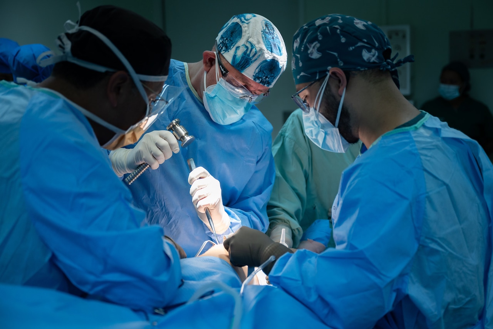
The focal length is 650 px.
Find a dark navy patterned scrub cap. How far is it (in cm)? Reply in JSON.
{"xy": [341, 48], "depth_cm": 161.9}
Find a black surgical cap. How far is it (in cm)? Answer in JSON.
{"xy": [124, 39], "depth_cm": 145.9}
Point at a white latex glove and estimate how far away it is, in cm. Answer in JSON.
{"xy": [145, 152], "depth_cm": 183.1}
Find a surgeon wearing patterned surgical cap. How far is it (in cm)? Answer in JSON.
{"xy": [216, 137], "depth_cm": 203.6}
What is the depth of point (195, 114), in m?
2.017
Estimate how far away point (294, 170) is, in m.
2.245
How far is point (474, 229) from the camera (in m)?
1.519
